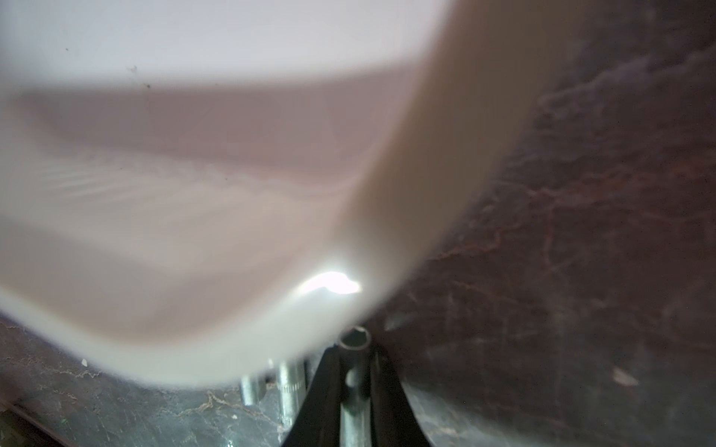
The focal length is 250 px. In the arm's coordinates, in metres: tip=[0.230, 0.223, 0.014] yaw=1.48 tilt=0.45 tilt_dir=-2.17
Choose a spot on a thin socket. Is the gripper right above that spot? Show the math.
Thin socket: pixel (289, 371)
Where the gripper would land: (355, 362)
Offset right in the image ≈ -0.026 m
Offset up in the image ≈ -0.008 m
Image right, in the arm's axes = (cos(yaw), sin(yaw)) = (cos(1.48), sin(1.48)) = (0.091, 0.996)
Image up, in the arm's axes = (-sin(yaw), cos(yaw)) = (-0.996, 0.091)
Move = offset right × image right + offset up × image up = -0.026 × (0.091, 0.996) + (-0.008) × (-0.996, 0.091) = (0.006, -0.027) m
Goal = tip + move = (0.230, 0.223) + (0.006, -0.027) = (0.236, 0.196) m
Distance to move = √(0.006² + (-0.027)²) = 0.028 m
Lined up (within 0.02 m)? 0.028 ≥ 0.02, so no
